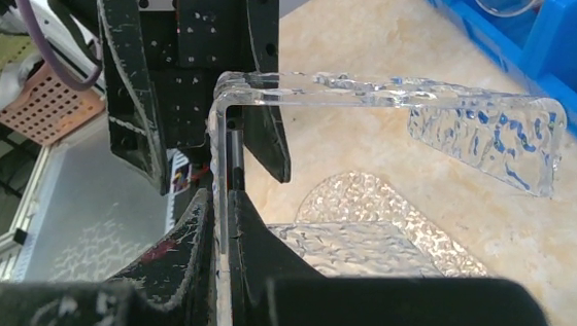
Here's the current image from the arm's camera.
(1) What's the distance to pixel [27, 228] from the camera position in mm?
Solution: ~861 millimetres
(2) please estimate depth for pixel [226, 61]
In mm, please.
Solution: ~272 millimetres
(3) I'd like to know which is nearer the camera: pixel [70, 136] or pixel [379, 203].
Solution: Pixel [379, 203]
